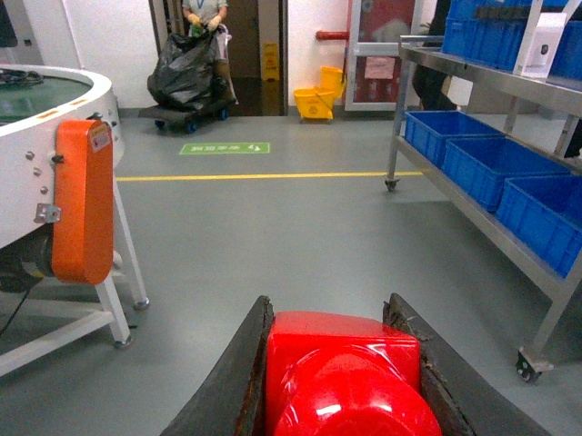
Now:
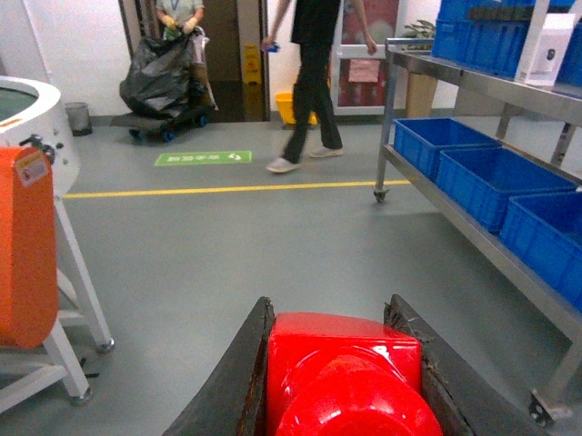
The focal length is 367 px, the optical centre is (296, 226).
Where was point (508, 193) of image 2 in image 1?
[505, 175]
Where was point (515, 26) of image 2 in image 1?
[515, 24]
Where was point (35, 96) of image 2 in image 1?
[87, 84]
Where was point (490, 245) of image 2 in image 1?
[487, 222]
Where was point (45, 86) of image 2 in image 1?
[96, 76]
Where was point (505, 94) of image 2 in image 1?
[504, 85]
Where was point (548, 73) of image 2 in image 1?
[542, 66]
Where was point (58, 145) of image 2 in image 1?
[113, 123]
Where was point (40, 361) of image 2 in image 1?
[92, 307]
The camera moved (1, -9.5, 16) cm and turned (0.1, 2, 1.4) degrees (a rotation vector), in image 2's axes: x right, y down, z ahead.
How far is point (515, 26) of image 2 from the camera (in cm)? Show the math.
Same point in image 1: (515, 24)
Lens distortion: small
Corrected for the turn = (515, 24) rotated by (-0.1, -2, -1.4) degrees = (493, 24)
Parallax in x = 493 - 515 = -22 px
Pixels from centre = 493 - 296 = 197 px
Depth = (focal length * move right - pixels from centre * move ahead) / parallax = (367 * 1 - 197 * 16) / (-22) = (367 - 3152) / (-22) = -2785 / (-22) = 126.6 cm
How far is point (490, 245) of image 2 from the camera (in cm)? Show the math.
Same point in image 1: (487, 222)
Lens distortion: small
Corrected for the turn = (487, 222) rotated by (-0.1, -2, -1.4) degrees = (471, 218)
Parallax in y = 218 - 245 = -27 px
Pixels from centre = 218 - 226 = -8 px
Depth = (focal length * move down - pixels from centre * move ahead) / parallax = (367 * (-9.5) - (-8) * 16) / (-27) = (-3486.5 - (-128)) / (-27) = -3358.5 / (-27) = 124.4 cm
